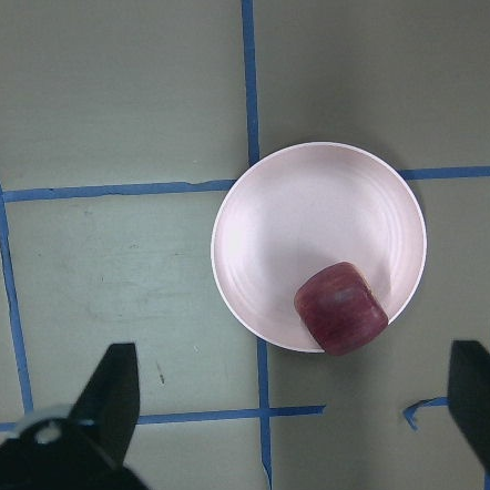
What's the lateral misalignment of the apple at (338, 307) relative to the jaws? Round it.
2in to the right.

do i go right to grab the plate at (318, 205)?
Yes.

how far away is the plate at (318, 205) from the camera in this shot
Round it.
Approximately 19in.

